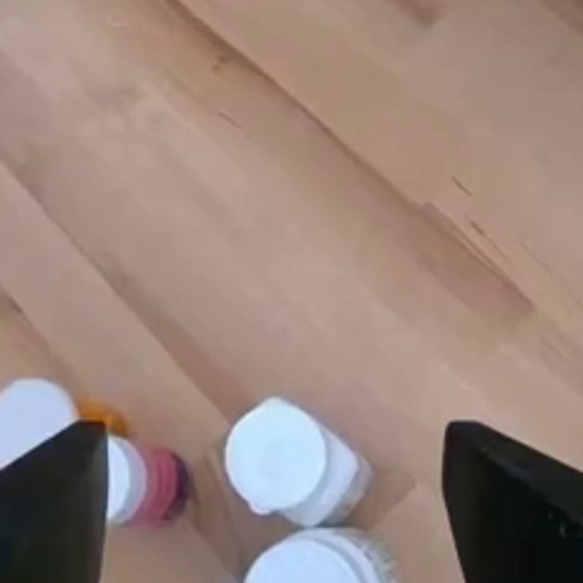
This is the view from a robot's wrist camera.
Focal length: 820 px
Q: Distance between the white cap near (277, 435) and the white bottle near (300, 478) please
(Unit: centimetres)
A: 1.8 centimetres
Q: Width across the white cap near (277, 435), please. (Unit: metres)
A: 0.040 metres
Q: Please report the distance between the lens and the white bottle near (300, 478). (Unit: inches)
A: 11.9 inches
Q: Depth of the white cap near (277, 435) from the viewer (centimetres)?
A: 30.9 centimetres
